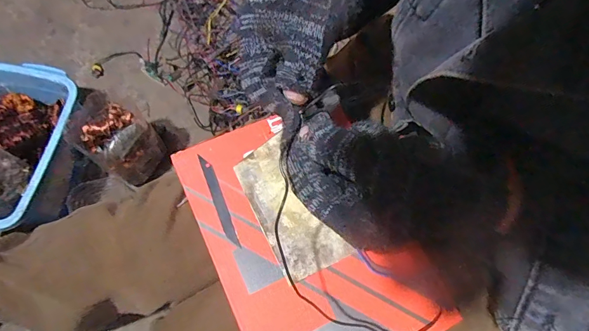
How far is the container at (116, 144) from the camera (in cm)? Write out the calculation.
Edge pixels: (74, 112), (161, 169)
Physical span: about 18.8 cm
Span in the image = sqrt((161 - 74)^2 + (169 - 112)^2) = 104 px
Focal length: about 380 px
Depth = focal length * physical span / span in the image = 380 * 18.8 / 104 = 68.7 cm
